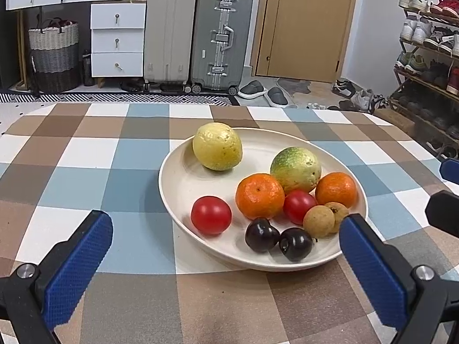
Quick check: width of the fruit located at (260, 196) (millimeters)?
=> ~40 millimeters
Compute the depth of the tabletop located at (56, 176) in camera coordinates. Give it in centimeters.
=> ~24.6 centimeters
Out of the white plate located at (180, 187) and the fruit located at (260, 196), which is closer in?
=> the fruit
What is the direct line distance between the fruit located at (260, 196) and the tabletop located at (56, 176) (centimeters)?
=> ~20.9 centimeters
